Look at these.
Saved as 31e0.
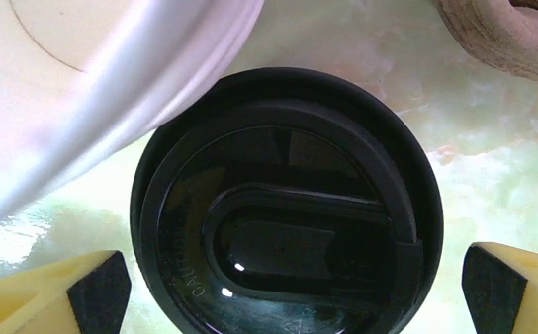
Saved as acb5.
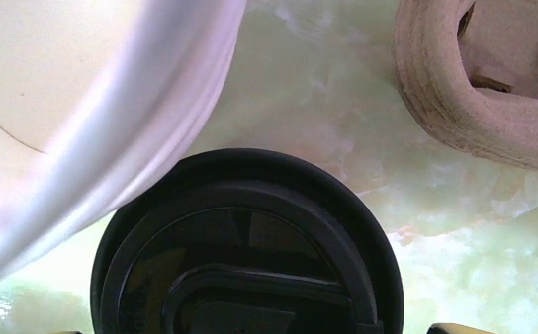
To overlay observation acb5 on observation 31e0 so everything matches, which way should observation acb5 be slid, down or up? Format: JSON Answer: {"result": "up"}
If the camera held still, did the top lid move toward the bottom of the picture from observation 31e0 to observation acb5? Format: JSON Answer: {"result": "yes"}
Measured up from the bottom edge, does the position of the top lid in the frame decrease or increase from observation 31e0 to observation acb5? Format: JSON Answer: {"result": "decrease"}
